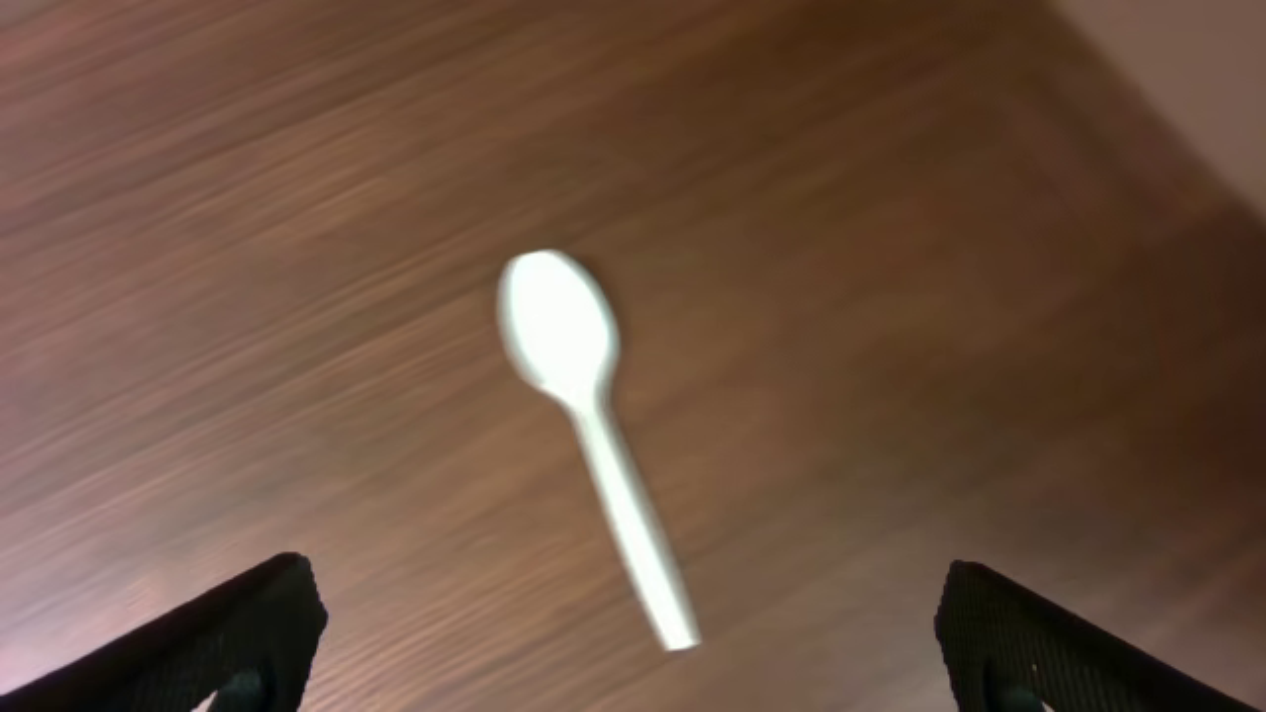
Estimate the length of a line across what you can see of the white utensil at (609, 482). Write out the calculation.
True span: about 16.5 cm
Opposite edges: (533, 254), (664, 648)
Span in pixels = sqrt((664 - 533)^2 + (648 - 254)^2) = 415 px
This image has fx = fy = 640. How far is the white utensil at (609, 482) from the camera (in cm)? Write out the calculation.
Depth = focal length * true span / span in pixels = 640 * 16.5 / 415 = 25.4 cm
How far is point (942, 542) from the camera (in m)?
0.254
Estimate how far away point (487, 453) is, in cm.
26.4
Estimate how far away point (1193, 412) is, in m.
0.266
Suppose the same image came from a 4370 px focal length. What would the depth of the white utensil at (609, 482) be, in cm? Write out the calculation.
Depth = focal length * true span / span in pixels = 4370 * 16.5 / 415 = 173.7 cm
